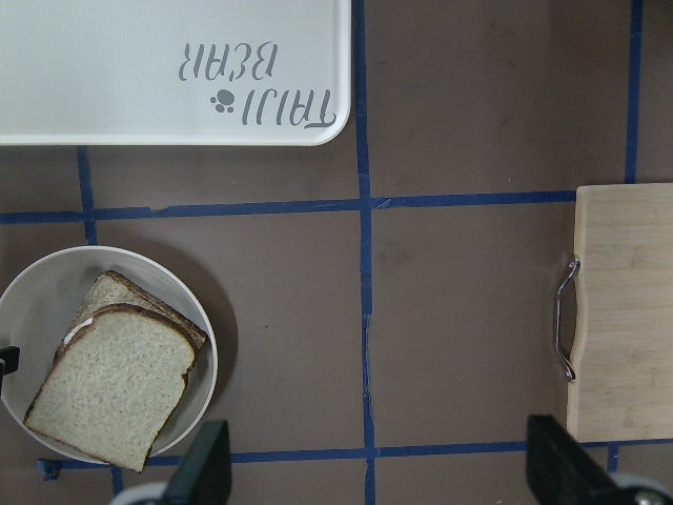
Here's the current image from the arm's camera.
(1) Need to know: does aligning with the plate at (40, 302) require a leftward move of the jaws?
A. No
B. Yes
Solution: B.
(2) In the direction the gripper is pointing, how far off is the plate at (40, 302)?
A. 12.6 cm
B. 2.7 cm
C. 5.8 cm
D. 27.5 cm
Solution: D.
